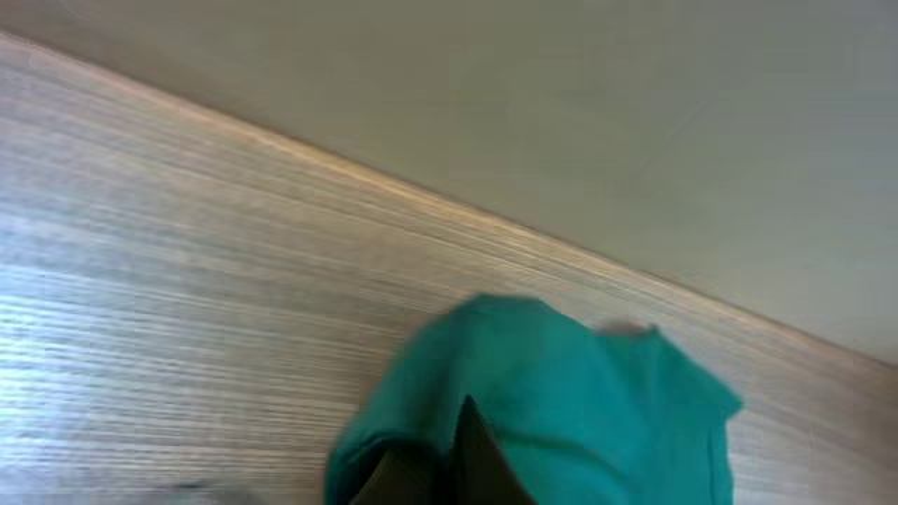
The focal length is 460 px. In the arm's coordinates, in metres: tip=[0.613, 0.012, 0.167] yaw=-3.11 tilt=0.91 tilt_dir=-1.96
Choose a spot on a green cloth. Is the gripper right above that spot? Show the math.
Green cloth: at (606, 413)
Spot straight below the gripper: (293, 416)
Gap right in the picture ~ 0.227 m
Gap up in the picture ~ 0.004 m
Picture right, in the arm's axes = (cos(yaw), sin(yaw)) = (cos(-3.11), sin(-3.11)) = (-1.000, -0.032)
Picture up, in the arm's axes = (-sin(yaw), cos(yaw)) = (0.032, -1.000)
Move = gap right * picture right + gap up * picture up = 0.227 * (-1.000, -0.032) + 0.004 * (0.032, -1.000) = (-0.227, -0.011) m
Goal = tip + move = (0.613, 0.012) + (-0.227, -0.011) = (0.386, 0.001) m
Length of the move = sqrt((-0.227)**2 + (-0.011)**2) = 0.227 m
Lined up (within 0.02 m)? 0.227 >= 0.02, so no
